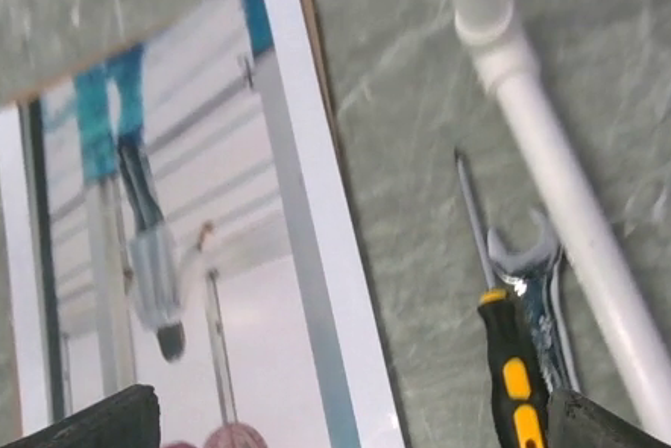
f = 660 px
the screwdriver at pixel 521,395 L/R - right
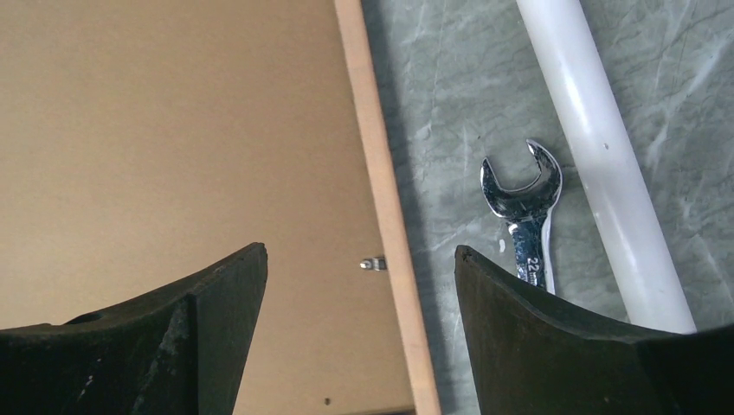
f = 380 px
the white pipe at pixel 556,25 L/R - right
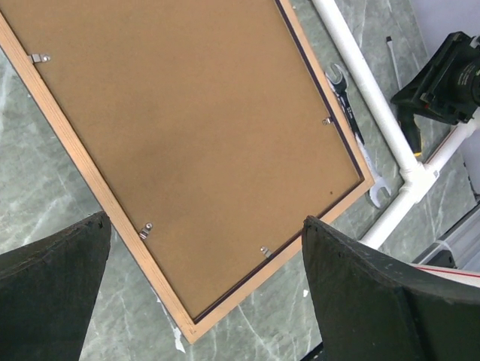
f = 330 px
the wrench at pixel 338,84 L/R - right
